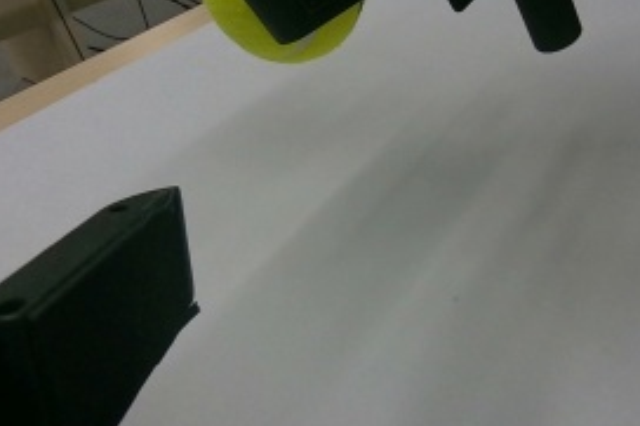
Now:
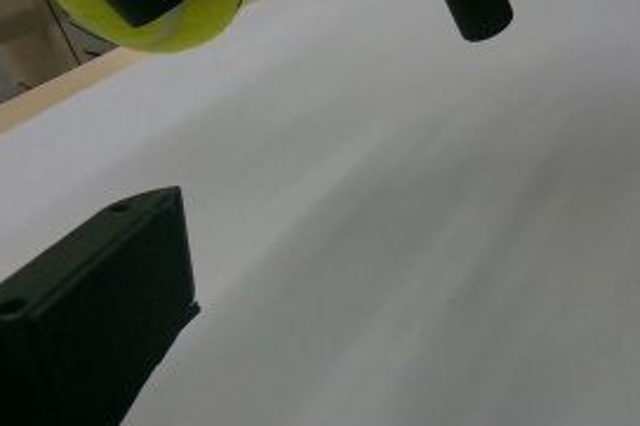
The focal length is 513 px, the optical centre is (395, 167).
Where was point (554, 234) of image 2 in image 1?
[559, 233]
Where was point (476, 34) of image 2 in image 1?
moved
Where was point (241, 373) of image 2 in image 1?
[243, 371]
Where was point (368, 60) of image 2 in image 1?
[372, 57]
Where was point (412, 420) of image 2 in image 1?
[416, 420]
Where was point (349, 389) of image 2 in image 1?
[352, 388]
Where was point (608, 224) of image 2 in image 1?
[614, 224]
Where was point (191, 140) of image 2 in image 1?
[194, 136]
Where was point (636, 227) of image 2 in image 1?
out of view
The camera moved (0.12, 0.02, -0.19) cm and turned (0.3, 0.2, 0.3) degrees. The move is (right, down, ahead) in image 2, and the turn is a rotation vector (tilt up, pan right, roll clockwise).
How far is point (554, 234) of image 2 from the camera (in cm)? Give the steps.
In image 1: (559, 233)
Lens distortion: small
Without the rotation = (559, 233) rotated by (-0.3, -0.2, -0.3) degrees = (557, 235)
Shift in x = 557 - 554 = 3 px, too small to triangulate
Depth ≈ 26.8 cm
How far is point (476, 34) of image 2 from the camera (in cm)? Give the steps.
In image 1: it moved, so can't triangulate
Depth ≈ 21.4 cm
